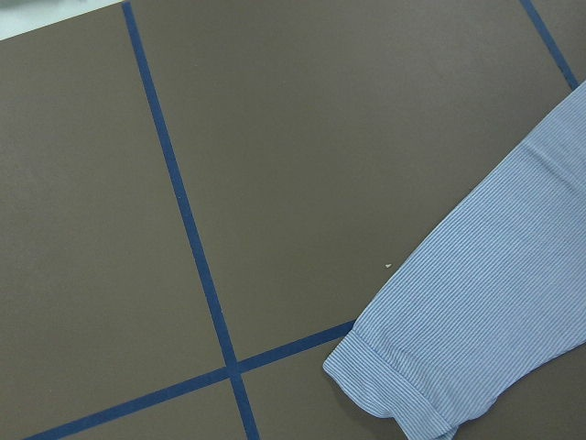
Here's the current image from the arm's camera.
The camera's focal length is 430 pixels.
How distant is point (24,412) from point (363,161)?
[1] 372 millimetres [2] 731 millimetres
1

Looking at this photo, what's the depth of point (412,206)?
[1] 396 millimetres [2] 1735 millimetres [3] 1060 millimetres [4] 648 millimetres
1

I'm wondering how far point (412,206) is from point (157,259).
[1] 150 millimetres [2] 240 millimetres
2

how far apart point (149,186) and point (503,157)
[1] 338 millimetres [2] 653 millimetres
1

